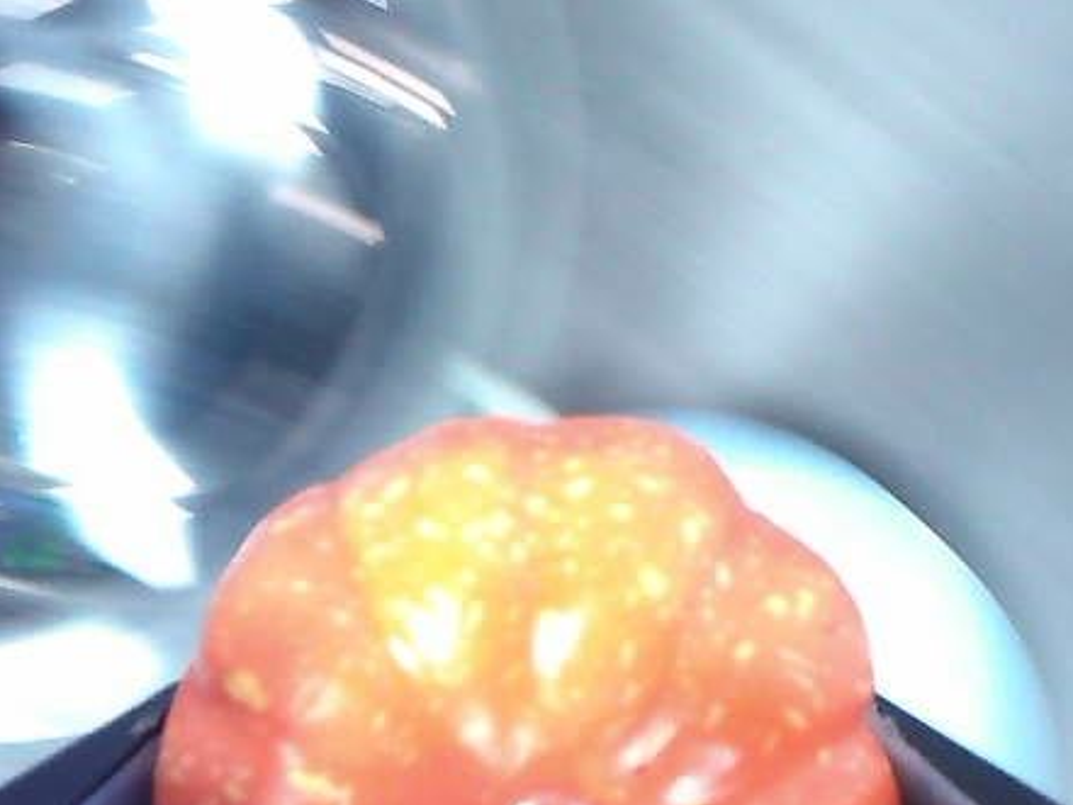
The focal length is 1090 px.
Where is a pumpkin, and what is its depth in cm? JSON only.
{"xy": [529, 723], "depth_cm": 8.8}
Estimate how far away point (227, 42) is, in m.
0.333
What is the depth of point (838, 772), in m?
0.100
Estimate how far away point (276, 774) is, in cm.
9.1
